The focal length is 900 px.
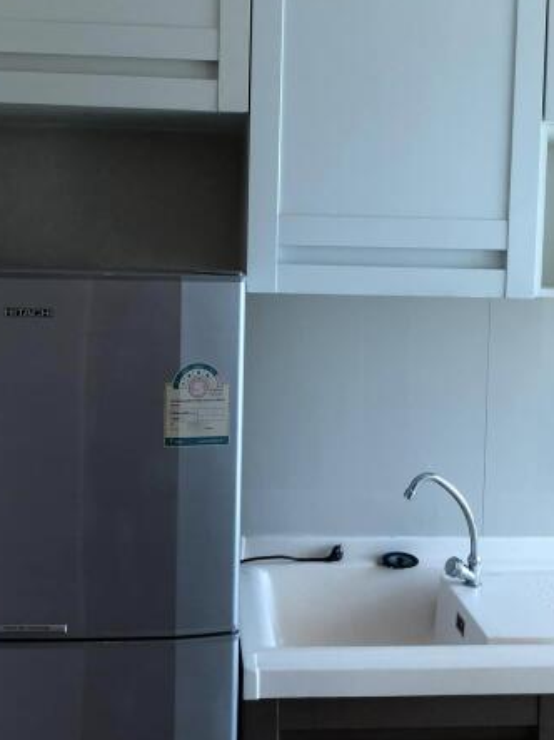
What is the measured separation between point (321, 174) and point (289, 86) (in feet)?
0.56

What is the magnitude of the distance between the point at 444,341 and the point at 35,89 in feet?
3.41

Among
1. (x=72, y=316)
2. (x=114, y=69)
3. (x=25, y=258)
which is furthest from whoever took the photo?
(x=25, y=258)

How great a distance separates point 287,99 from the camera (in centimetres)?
164

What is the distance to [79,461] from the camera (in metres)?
1.38

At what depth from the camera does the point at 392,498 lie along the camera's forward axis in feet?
6.87

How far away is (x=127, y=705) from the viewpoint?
4.72ft

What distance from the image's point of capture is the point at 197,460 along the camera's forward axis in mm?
1410

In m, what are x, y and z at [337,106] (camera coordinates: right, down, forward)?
(0.11, -0.49, 1.64)

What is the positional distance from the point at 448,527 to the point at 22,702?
1056 millimetres

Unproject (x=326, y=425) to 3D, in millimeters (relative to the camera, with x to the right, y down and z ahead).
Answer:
(112, 124, 2064)

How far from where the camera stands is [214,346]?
140 centimetres

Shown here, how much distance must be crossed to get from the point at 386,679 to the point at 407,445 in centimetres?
67

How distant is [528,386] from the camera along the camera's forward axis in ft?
6.86

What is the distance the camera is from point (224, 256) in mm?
2020

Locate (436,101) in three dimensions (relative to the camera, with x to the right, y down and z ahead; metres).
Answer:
(0.30, -0.50, 1.66)

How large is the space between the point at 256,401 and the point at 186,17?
33.3 inches

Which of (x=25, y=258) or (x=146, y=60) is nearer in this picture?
(x=146, y=60)

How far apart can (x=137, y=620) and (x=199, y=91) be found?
0.92 metres

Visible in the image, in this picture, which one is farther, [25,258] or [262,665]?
[25,258]

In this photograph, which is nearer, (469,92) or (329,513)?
(469,92)

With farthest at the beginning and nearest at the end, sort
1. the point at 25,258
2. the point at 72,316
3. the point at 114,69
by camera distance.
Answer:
1. the point at 25,258
2. the point at 114,69
3. the point at 72,316

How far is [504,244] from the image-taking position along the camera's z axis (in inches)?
67.4
